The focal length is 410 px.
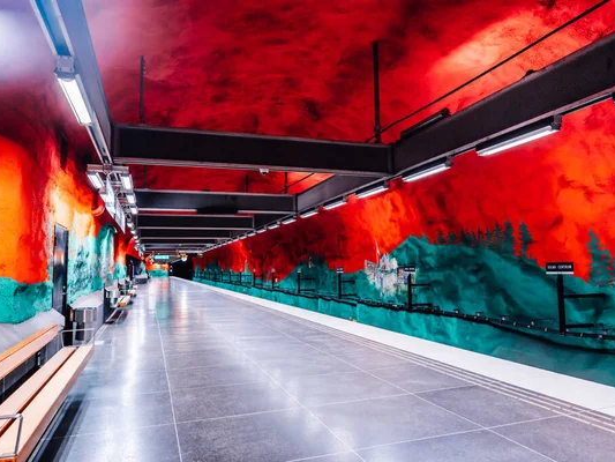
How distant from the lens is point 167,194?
10.8m

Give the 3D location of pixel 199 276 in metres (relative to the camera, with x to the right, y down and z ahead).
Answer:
(-16.87, 7.08, 63.49)

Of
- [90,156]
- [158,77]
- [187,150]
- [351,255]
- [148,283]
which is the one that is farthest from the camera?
[148,283]

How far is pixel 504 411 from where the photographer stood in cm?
397

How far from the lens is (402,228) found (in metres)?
11.0

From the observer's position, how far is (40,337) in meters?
5.29

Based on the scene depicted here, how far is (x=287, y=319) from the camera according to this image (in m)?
11.3

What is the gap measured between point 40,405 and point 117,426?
699 millimetres

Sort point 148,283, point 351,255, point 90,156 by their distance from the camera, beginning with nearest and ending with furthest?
point 90,156 < point 351,255 < point 148,283

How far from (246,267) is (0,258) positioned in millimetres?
25600

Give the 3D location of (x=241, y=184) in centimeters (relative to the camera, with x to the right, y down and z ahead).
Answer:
(-264, -188, 1643)

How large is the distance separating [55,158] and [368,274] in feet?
30.0

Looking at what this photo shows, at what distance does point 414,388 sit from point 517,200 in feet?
13.9

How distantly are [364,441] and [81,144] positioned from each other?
780 centimetres

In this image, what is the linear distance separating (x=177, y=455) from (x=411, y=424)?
2005 mm

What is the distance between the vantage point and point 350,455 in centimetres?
308

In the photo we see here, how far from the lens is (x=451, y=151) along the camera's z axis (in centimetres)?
536

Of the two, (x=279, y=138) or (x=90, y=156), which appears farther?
(x=90, y=156)

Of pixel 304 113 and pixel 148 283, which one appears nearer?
pixel 304 113

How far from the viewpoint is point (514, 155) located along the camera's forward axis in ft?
23.1

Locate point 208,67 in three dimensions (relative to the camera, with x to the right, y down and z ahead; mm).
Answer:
(-1740, -2862, 7158)

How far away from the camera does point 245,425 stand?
3659 millimetres

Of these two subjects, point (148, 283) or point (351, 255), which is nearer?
point (351, 255)
